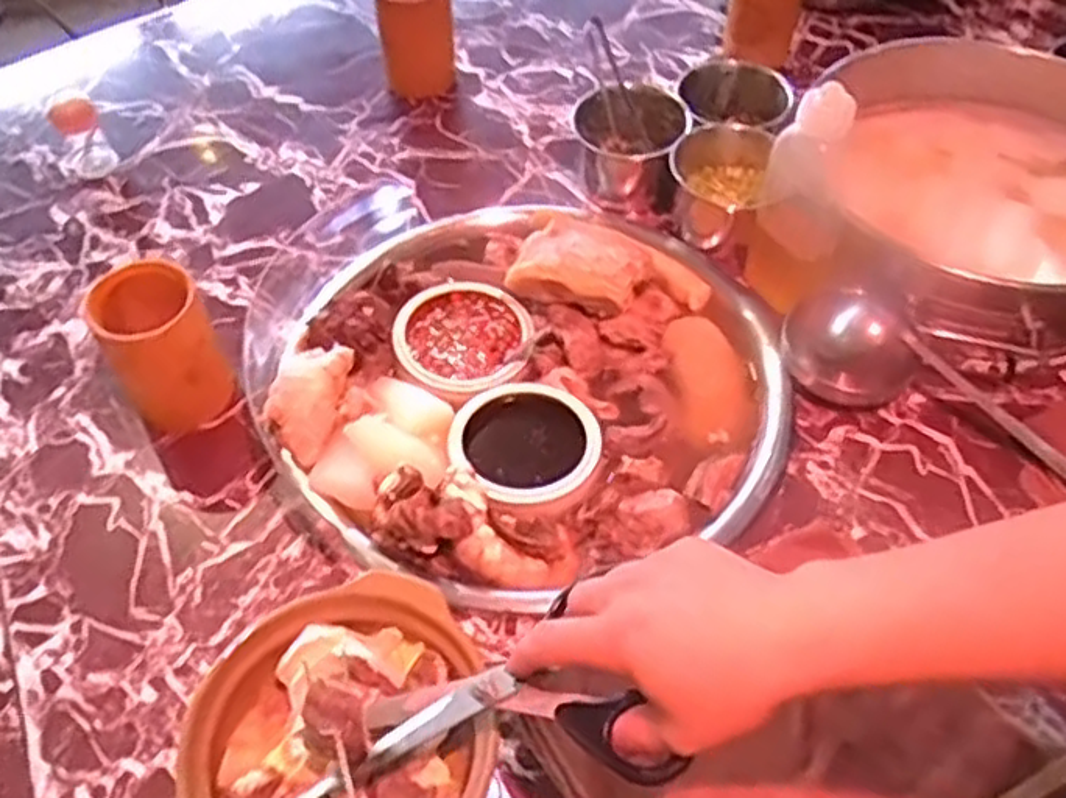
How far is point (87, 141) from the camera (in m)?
0.970
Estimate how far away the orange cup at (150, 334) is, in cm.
76.8
